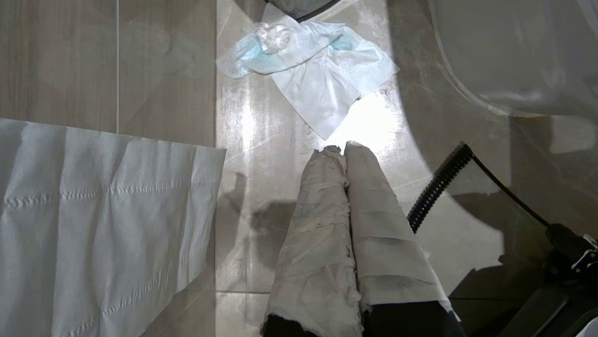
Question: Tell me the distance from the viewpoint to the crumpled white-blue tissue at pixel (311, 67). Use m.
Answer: 0.583 meters

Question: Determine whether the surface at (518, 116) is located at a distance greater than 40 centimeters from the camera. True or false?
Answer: True

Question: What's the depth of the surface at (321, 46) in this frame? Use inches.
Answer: 22.7 inches

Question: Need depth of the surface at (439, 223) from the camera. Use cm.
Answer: 57.3 centimeters

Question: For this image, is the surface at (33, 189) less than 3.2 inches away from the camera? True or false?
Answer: False

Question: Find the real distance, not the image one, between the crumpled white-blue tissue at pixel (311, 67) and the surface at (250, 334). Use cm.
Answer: 42.3 centimeters

